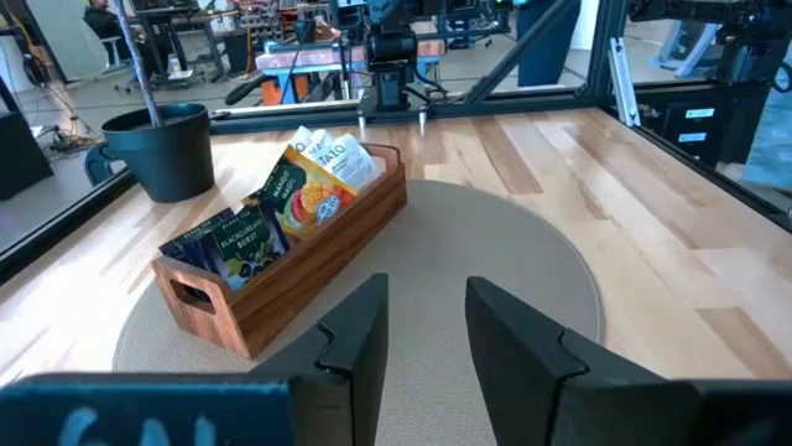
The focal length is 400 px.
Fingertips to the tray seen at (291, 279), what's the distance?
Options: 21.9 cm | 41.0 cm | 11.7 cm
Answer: 21.9 cm
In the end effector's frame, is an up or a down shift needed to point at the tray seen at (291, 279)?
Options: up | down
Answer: down
